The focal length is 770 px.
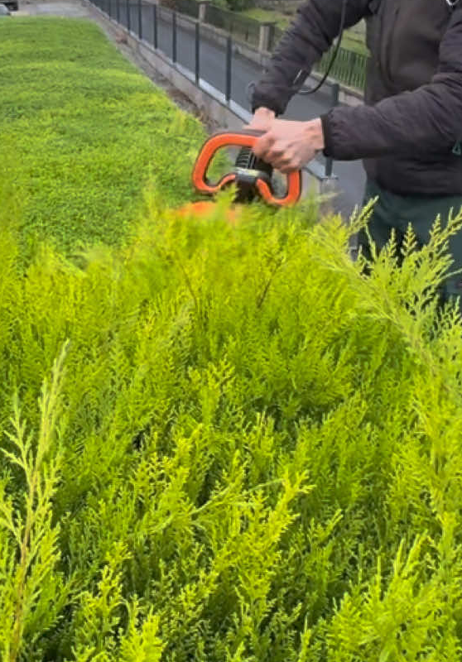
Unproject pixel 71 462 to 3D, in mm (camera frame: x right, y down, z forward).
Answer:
(-321, 267, 1506)

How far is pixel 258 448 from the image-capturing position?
4.97 feet

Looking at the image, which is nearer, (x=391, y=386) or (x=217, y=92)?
(x=391, y=386)

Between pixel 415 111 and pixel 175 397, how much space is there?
40.8 inches

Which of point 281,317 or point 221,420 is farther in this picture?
point 281,317

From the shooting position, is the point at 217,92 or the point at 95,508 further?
the point at 217,92

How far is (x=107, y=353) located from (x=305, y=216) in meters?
1.17

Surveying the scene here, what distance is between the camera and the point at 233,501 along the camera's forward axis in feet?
4.15

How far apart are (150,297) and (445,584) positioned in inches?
48.6

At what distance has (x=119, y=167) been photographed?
574cm

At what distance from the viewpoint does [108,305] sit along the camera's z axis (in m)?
2.04

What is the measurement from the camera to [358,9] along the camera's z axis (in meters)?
2.94

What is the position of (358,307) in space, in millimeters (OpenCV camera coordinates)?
(325, -56, 2080)

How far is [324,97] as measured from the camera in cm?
1314

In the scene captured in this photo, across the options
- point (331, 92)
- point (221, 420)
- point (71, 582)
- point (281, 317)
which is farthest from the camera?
point (331, 92)

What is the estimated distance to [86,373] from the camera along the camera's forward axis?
1.72 m

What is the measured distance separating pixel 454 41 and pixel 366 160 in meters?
0.48

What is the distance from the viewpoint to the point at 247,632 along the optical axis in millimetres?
1142

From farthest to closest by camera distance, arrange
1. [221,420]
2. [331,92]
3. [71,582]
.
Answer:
1. [331,92]
2. [221,420]
3. [71,582]

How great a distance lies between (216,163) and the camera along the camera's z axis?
163 inches

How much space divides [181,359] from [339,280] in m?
0.52

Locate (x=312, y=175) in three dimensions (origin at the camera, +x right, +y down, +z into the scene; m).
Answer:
(0.62, -1.20, 6.30)

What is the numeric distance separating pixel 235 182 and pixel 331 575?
1708 millimetres
